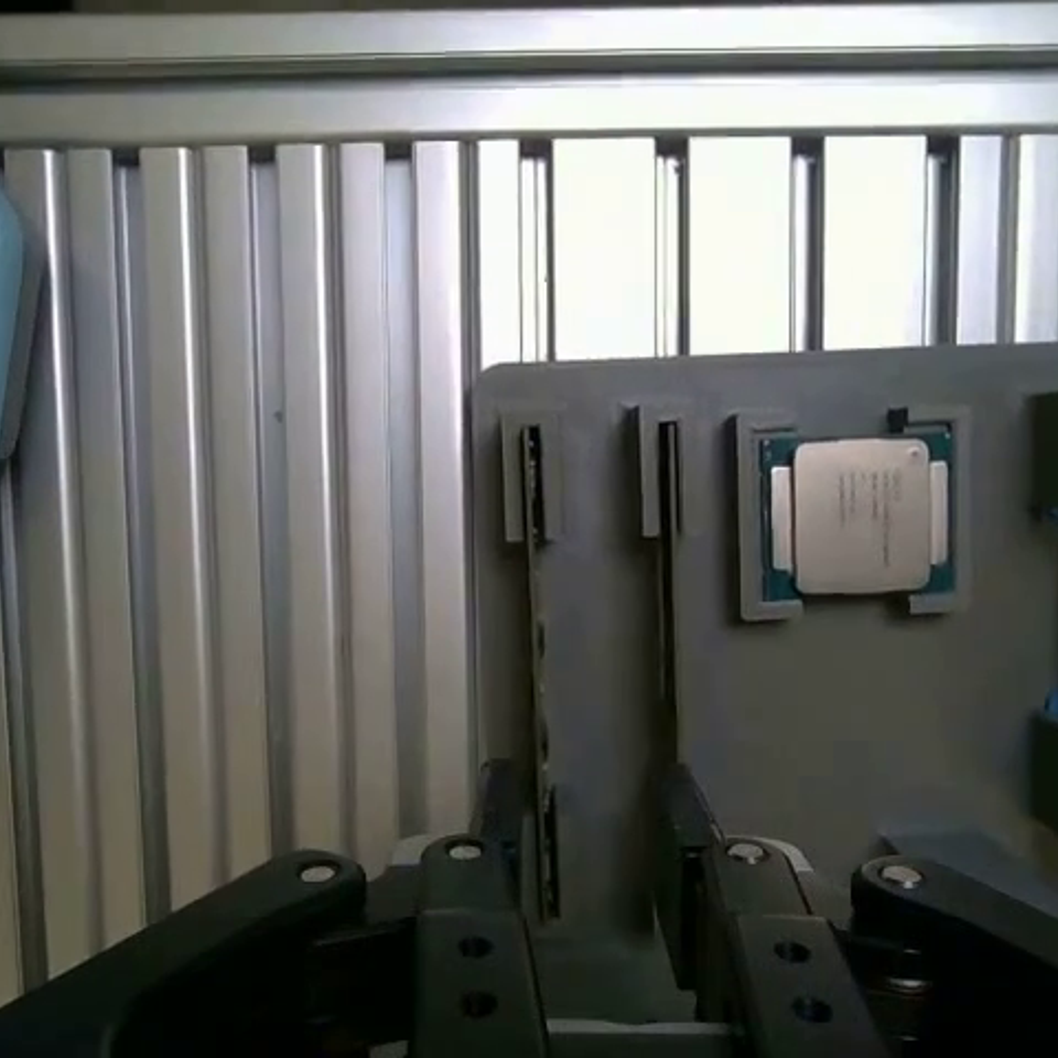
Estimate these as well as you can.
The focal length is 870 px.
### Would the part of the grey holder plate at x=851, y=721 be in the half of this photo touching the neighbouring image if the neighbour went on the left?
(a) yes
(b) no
b

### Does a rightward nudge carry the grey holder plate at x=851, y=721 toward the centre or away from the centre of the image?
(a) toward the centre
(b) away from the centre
b

